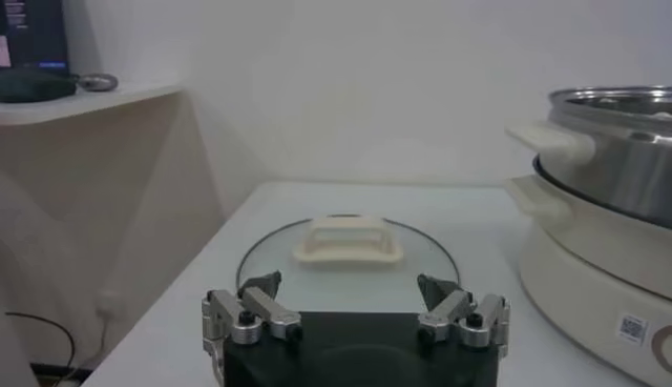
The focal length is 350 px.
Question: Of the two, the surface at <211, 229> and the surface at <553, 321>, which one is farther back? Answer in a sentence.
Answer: That would be the surface at <211, 229>.

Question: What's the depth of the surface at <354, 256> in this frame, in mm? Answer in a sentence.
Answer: I'd estimate 421 mm.

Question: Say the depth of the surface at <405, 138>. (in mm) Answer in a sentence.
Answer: That's 688 mm.

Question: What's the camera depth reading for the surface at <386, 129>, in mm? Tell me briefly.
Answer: Looks like 687 mm.

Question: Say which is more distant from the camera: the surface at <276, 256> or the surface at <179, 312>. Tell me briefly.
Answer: Farther: the surface at <276, 256>

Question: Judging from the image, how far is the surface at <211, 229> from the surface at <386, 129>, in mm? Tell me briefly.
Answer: Looks like 476 mm.

